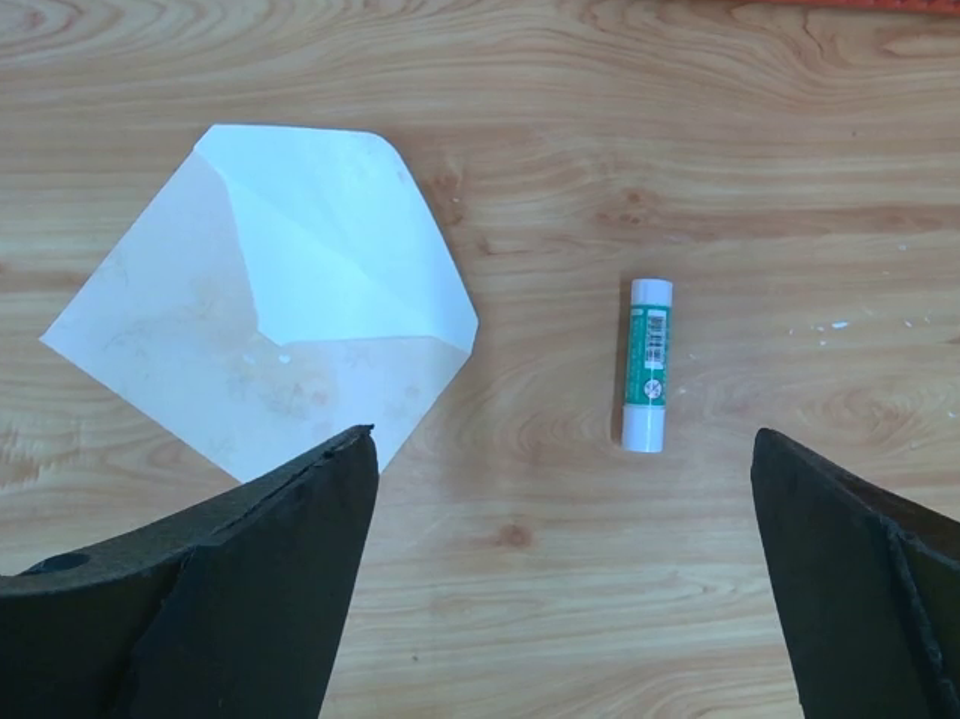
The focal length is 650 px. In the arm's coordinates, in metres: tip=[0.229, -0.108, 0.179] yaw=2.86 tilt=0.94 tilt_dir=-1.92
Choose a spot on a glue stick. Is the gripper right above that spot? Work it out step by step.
Glue stick: at (653, 290)
Where the gripper would land: (531, 413)
Error right in the image ≈ 0.056 m
Error up in the image ≈ 0.059 m
Image right, in the arm's axes = (cos(yaw), sin(yaw)) = (cos(2.86), sin(2.86)) = (-0.961, 0.278)
Image up, in the arm's axes = (-sin(yaw), cos(yaw)) = (-0.278, -0.961)
Move = error right × image right + error up × image up = 0.056 × (-0.961, 0.278) + 0.059 × (-0.278, -0.961) = (-0.070, -0.041) m
New position = tip + move = (0.229, -0.108) + (-0.070, -0.041) = (0.159, -0.149) m
Length of the move = √((-0.070)² + (-0.041)²) = 0.081 m
Lined up (within 0.02 m)? 0.081 ≥ 0.02, so no
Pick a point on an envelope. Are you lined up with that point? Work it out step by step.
Envelope: at (272, 318)
Where the gripper would land: (531, 413)
Error right in the image ≈ -0.124 m
Error up in the image ≈ 0.042 m
Image right, in the arm's axes = (cos(yaw), sin(yaw)) = (cos(2.86), sin(2.86)) = (-0.961, 0.278)
Image up, in the arm's axes = (-sin(yaw), cos(yaw)) = (-0.278, -0.961)
Move = error right × image right + error up × image up = -0.124 × (-0.961, 0.278) + 0.042 × (-0.278, -0.961) = (0.107, -0.075) m
New position = tip + move = (0.229, -0.108) + (0.107, -0.075) = (0.336, -0.183) m
Length of the move = √(0.107² + (-0.075)²) = 0.131 m
Lined up (within 0.02 m)? 0.131 ≥ 0.02, so no
